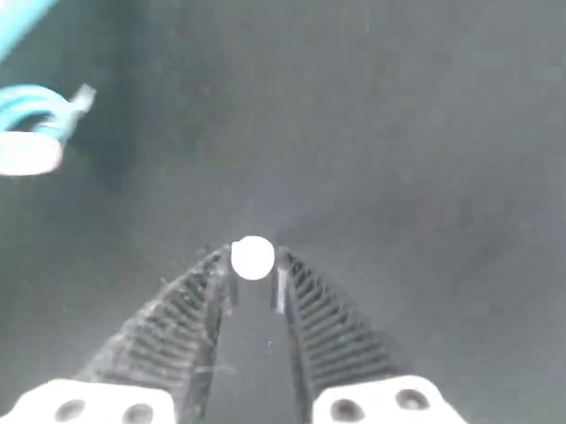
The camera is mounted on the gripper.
Which is closer to where the photo was taken from, the point at column 292, row 405 or the point at column 127, row 402? The point at column 127, row 402.
How far is the point at column 448, row 392 from me, looking through this camera? 0.293 meters.
The point at column 350, row 291 farther than the point at column 35, row 113 by? 0.055 meters.
What depth does the camera see the point at column 563, row 277 at? 0.285 meters.
distance from the point at column 563, row 277 to the point at column 448, row 392? 0.110 meters.
For this image, is the point at column 79, row 83 less than 0.4 meters away from the camera? Yes.
The point at column 350, row 291 and the point at column 292, row 405: distance? 0.085 meters.
